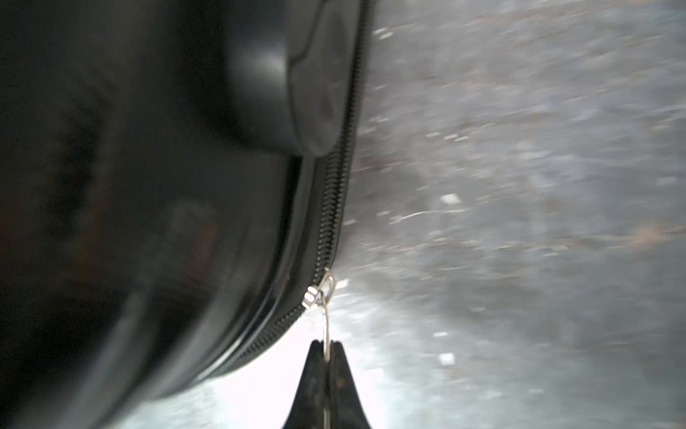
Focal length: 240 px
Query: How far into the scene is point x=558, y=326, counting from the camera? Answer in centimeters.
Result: 15.7 cm.
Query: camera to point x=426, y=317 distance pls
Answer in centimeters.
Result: 17.1 cm.
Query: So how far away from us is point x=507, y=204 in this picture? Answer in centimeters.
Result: 17.4 cm.
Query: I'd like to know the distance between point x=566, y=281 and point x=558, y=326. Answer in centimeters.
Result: 2.8 cm.
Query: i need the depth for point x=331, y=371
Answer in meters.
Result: 0.076 m.
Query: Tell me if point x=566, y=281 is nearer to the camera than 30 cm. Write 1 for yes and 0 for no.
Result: 1
